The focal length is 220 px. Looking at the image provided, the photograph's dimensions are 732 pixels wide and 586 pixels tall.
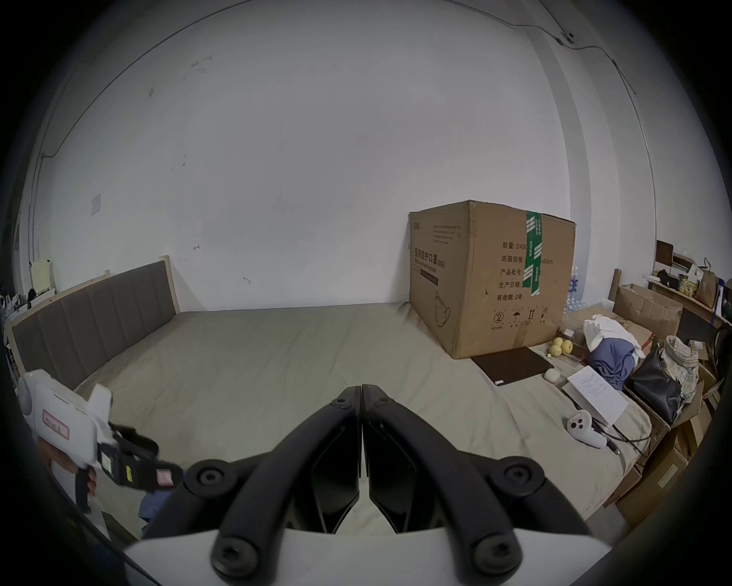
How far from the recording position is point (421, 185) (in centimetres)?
107.0

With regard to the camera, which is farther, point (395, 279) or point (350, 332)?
point (395, 279)

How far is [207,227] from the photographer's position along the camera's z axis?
1003mm

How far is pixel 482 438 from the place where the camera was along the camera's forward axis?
35.5 cm

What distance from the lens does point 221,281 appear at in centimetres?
110.3

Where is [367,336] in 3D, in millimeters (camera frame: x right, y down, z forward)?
(5, 167, 838)

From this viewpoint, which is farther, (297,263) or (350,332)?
(297,263)

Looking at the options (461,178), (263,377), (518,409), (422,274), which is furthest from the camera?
(461,178)

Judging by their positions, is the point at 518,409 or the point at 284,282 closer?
the point at 518,409

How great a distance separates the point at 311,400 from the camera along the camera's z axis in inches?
19.72

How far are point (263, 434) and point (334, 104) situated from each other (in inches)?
56.82

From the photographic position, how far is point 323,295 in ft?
3.91

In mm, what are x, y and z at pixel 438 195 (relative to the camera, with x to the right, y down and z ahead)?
(406, -552, 1093)

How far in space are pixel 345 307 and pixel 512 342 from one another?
0.81m

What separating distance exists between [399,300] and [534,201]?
1.23 m

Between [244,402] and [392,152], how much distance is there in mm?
1263

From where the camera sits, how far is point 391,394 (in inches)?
20.47

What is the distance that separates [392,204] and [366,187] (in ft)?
0.54

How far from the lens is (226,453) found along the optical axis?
0.31m

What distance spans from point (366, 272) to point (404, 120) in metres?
0.90

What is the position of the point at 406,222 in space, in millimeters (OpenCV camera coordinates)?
(220, -386, 1125)

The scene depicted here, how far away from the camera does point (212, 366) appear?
1.969 feet

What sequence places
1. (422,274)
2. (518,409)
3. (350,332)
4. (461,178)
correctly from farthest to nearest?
1. (461,178)
2. (422,274)
3. (350,332)
4. (518,409)
